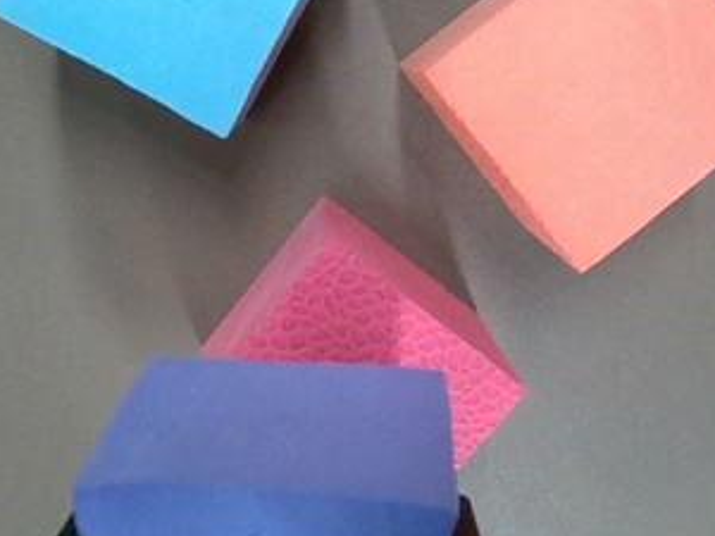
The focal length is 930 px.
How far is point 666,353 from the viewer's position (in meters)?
0.285

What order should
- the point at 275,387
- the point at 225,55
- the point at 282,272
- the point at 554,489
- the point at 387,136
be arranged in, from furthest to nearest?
the point at 554,489 > the point at 387,136 > the point at 282,272 > the point at 225,55 > the point at 275,387

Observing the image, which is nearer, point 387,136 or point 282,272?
point 282,272

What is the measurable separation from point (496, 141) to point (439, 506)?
98mm

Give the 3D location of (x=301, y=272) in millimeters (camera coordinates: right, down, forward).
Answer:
(-13, 1, 211)

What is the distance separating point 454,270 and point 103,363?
108 mm

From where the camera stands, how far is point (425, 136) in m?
0.266

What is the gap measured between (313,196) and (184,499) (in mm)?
144

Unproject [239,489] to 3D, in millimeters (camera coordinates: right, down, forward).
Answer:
(-17, 32, 136)

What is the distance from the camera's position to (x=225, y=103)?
0.667 feet

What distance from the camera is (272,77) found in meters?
0.260

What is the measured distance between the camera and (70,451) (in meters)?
0.281

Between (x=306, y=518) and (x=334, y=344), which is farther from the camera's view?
(x=334, y=344)

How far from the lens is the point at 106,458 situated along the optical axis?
0.469 feet

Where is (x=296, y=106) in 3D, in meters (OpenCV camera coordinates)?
(-0.018, -0.046, 0.262)

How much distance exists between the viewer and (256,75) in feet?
0.663

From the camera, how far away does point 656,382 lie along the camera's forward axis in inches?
11.31

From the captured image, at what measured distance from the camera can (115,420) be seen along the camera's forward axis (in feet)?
0.510

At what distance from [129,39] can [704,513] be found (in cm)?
22.7

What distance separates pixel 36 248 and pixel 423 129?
11.8 centimetres

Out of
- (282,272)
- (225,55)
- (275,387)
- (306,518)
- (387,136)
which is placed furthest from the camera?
(387,136)

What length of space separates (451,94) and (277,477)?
101mm
